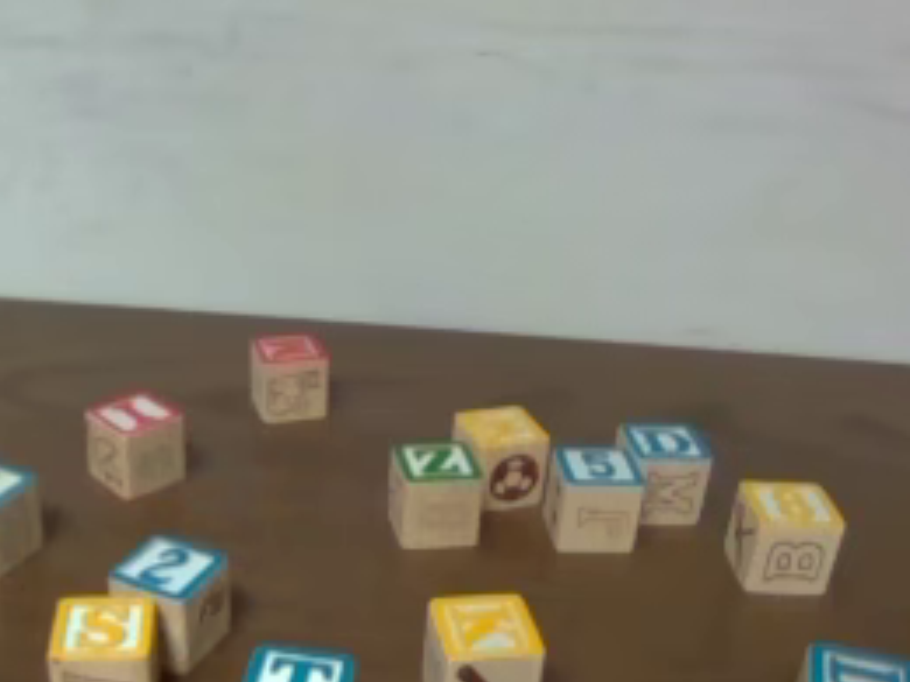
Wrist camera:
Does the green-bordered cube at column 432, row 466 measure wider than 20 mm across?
yes
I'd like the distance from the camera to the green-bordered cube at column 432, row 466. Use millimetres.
About 422 mm.
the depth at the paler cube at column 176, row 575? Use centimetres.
36.2 cm, roughly.
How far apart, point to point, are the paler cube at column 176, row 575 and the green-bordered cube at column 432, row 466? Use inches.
Best guess: 4.4 in.
